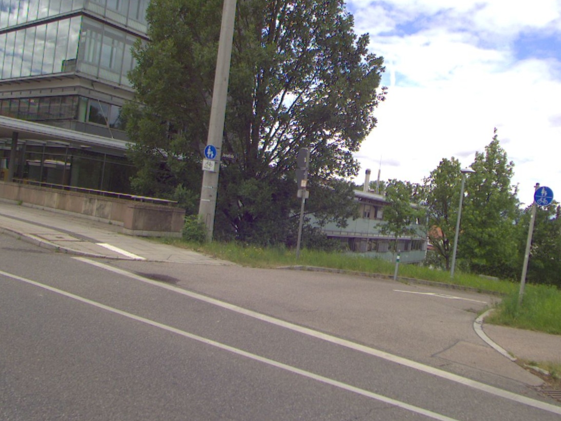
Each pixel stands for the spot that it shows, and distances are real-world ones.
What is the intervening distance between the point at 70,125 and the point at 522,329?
26460 mm

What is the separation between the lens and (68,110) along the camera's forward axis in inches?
1149

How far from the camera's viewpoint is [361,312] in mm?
8912

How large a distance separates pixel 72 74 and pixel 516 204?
82.1 ft

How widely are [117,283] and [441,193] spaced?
2607 cm

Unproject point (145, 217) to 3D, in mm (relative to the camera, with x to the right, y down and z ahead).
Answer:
(-3970, 203, 15377)

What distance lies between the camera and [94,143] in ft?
83.7

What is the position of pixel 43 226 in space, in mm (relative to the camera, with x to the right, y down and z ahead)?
(-6743, 448, 15040)

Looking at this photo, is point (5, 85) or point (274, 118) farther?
point (5, 85)

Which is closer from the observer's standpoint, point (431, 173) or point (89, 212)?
point (89, 212)

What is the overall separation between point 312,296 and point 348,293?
1.43m

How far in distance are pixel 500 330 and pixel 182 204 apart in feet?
37.1

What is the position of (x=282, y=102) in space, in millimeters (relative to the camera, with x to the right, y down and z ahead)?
(123, -4253, 20867)

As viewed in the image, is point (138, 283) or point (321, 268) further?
point (321, 268)

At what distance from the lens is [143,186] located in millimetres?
20039

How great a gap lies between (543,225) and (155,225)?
26722 millimetres

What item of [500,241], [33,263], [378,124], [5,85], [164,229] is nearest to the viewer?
[33,263]

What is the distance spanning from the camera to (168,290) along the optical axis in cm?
867

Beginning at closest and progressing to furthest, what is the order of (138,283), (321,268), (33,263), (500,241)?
(138,283), (33,263), (321,268), (500,241)

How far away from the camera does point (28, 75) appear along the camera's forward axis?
107 feet

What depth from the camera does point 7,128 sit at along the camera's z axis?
2274cm

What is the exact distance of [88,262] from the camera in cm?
1068

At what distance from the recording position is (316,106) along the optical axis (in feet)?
58.9
